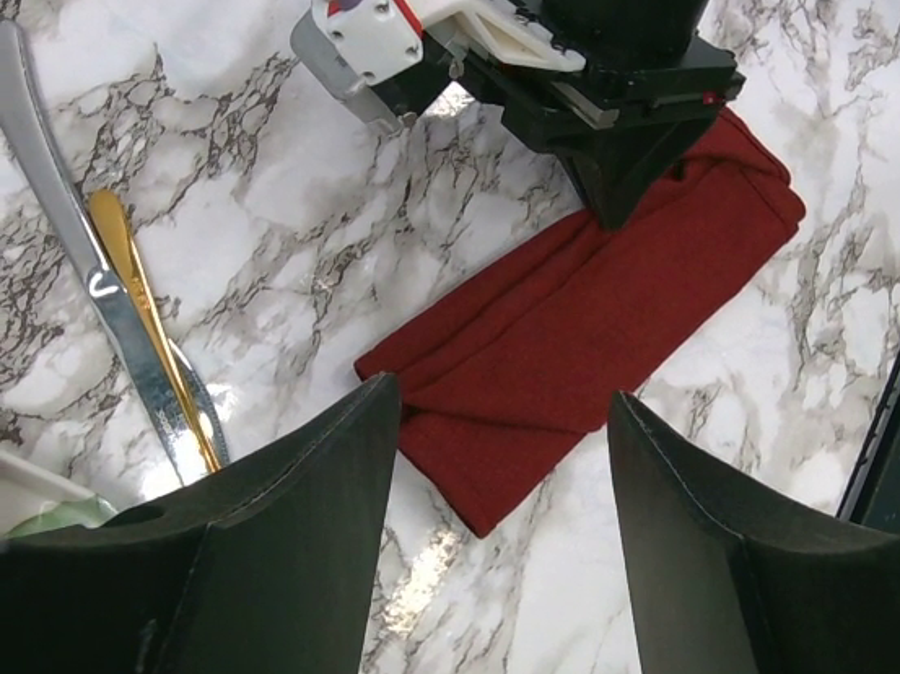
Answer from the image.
Depth-wise, along the approach, the cloth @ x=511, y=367 lies in front of the fingers by 4 inches.
